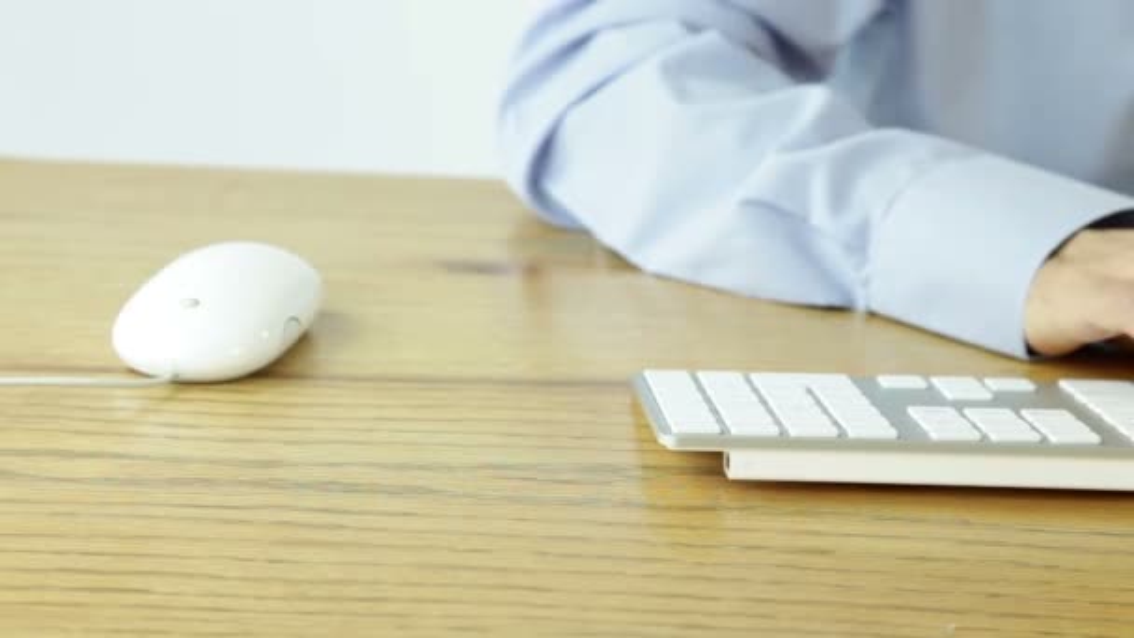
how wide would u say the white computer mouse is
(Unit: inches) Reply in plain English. It measures about 2.1 inches.
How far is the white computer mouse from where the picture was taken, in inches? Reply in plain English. Roughly 31.8 inches from the viewpoint.
